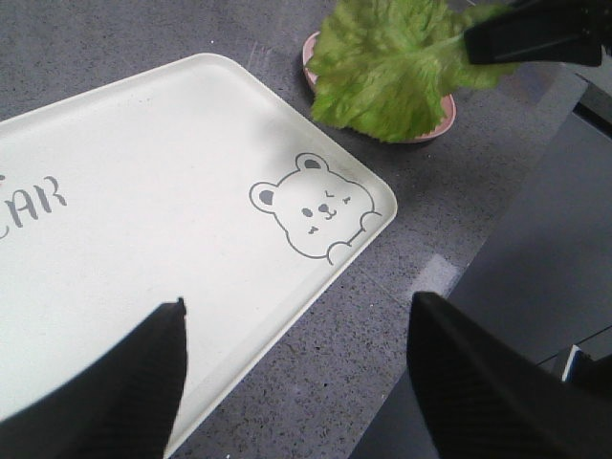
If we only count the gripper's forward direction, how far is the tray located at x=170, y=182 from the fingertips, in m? Estimated 0.276 meters.
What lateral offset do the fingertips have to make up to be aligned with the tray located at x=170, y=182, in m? For the tray located at x=170, y=182: 0.099 meters left.
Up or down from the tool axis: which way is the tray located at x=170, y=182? You'd move down.
